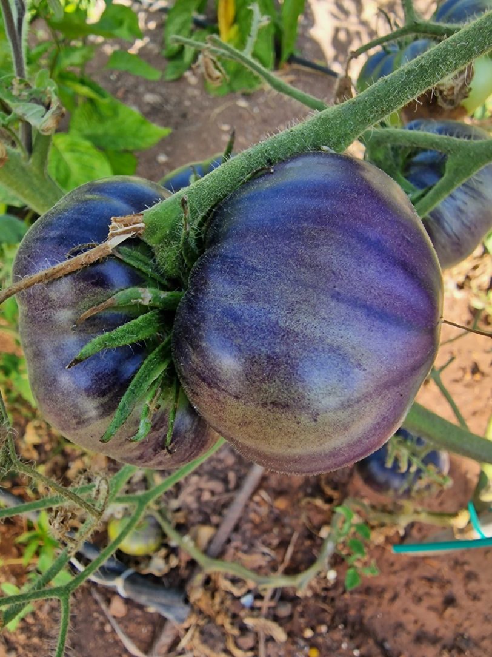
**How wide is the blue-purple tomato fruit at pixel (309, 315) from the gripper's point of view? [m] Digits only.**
0.07

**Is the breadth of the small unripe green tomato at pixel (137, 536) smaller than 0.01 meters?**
nope

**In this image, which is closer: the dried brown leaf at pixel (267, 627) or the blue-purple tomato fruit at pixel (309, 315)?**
blue-purple tomato fruit

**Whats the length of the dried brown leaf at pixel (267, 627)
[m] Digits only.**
0.02

